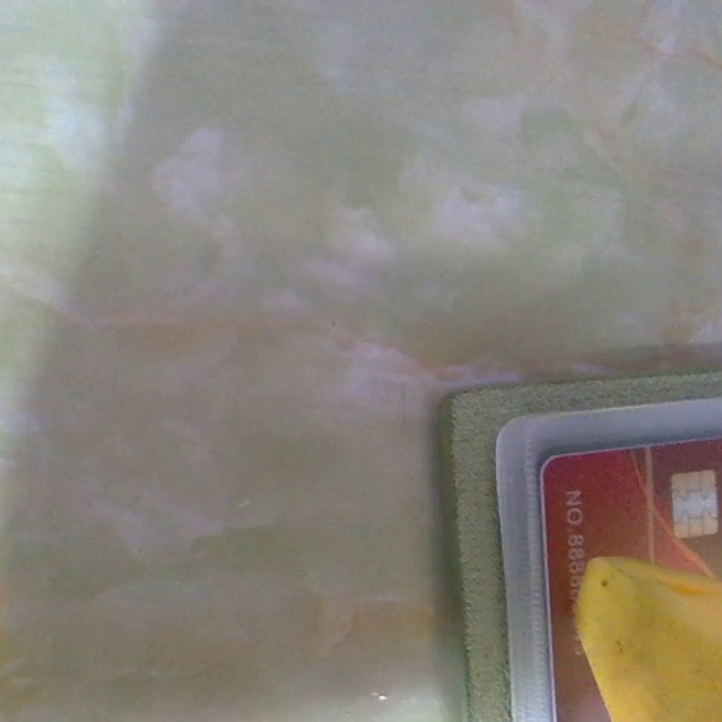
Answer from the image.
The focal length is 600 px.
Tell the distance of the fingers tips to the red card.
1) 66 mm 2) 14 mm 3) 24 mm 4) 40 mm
1
